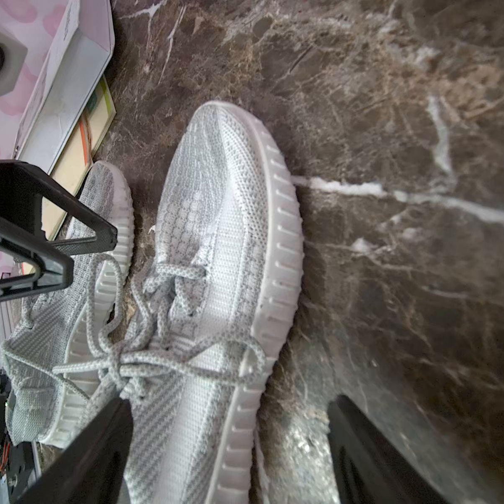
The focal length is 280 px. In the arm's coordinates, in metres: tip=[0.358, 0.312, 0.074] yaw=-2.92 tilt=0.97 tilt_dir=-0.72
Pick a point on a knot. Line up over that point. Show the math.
Knot: at (116, 360)
Spot straight below the gripper: (307, 389)
Error right in the image ≈ -0.061 m
Error up in the image ≈ 0.013 m
Image right, in the arm's axes = (cos(yaw), sin(yaw)) = (cos(-2.92), sin(-2.92)) = (-0.976, -0.220)
Image up, in the arm's axes = (-sin(yaw), cos(yaw)) = (0.220, -0.976)
Move = error right * image right + error up * image up = -0.061 * (-0.976, -0.220) + 0.013 * (0.220, -0.976) = (0.062, 0.001) m
New position = tip + move = (0.358, 0.312) + (0.062, 0.001) = (0.420, 0.313) m
Length of the move = sqrt(0.062^2 + 0.001^2) = 0.062 m
Lined up already (within 0.02 m)? 0.062 >= 0.02, so no
